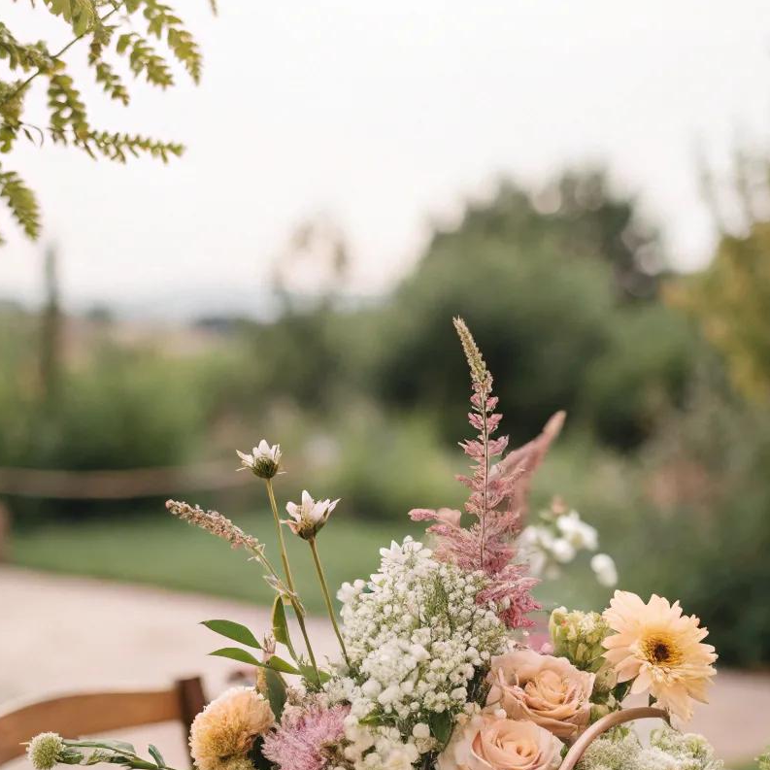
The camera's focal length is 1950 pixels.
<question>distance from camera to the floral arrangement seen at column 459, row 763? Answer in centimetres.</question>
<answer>125.1 cm</answer>
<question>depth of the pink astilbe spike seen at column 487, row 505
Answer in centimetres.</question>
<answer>131.2 cm</answer>
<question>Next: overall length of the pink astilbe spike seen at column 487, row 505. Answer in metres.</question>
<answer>0.208 m</answer>
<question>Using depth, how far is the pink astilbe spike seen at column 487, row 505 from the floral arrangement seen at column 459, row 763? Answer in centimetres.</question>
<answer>18.1 cm</answer>
